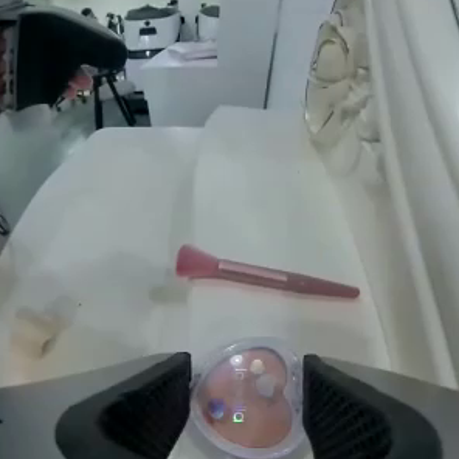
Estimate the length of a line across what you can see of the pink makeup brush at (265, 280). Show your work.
Actual size ≈ 10.2 cm
Endpoints: (178, 259), (336, 298)
Size in the image = √((336 - 178)² + (298 - 259)²) = 163 px
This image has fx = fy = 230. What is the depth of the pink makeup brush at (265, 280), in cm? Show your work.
Distance from the camera = focal length × actual size / size in the image = 230 × 10.2 / 163 = 14.4 cm
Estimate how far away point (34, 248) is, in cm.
24.7
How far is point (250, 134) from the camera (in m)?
0.277
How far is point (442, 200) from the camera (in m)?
0.074
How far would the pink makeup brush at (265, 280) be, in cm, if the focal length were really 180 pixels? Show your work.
Distance from the camera = focal length × actual size / size in the image = 180 × 10.2 / 163 = 11.3 cm
